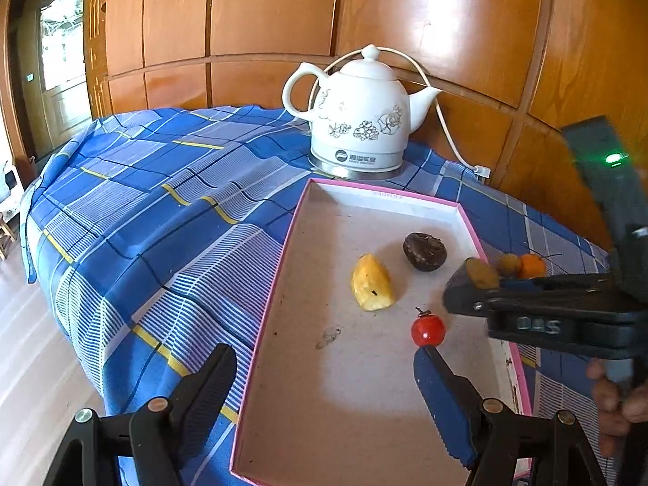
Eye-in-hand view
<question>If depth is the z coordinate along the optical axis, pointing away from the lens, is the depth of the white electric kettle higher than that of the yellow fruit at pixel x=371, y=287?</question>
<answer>yes</answer>
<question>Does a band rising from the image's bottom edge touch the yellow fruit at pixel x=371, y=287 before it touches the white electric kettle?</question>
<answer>yes</answer>
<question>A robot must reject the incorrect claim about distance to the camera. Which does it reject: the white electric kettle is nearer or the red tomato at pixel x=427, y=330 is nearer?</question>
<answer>the white electric kettle is nearer</answer>
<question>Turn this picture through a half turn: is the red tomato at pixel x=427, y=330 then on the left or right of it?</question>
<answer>left</answer>
